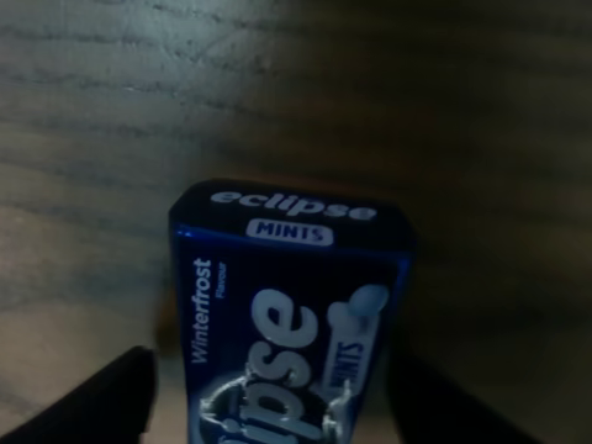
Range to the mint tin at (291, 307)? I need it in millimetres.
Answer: 69 millimetres.
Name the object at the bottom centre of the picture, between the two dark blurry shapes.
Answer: A tin of Eclipse mints
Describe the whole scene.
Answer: A dark blue tin of Eclipse mints in Winterfrost flavour sits on a dark wooden surface with visible grain. The blurry dark tips of a gripper reach in from the bottom on either side of it. The lighting is dim, especially toward the right.
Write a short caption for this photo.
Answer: Blue Eclipse mints tin on wood
